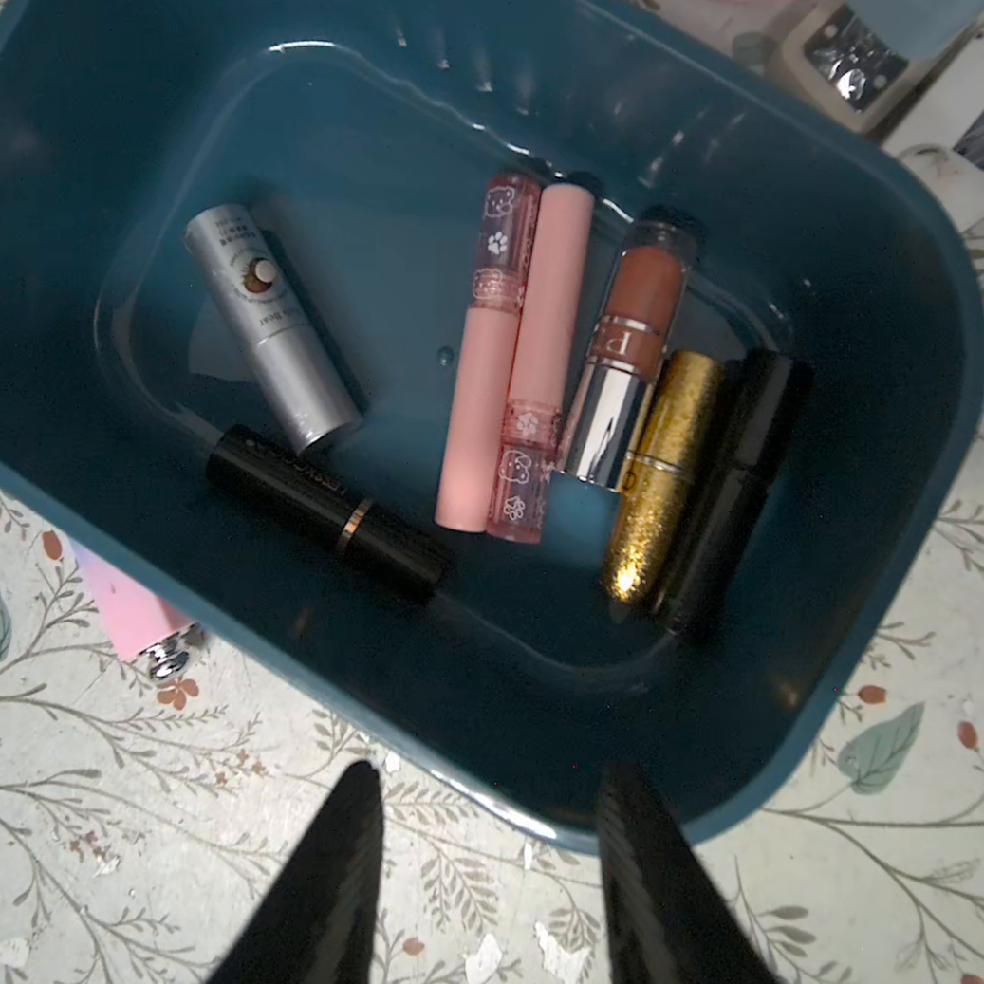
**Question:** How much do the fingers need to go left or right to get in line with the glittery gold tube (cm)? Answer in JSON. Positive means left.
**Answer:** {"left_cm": -5}

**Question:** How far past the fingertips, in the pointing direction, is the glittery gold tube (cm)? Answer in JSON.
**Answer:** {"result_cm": 11}

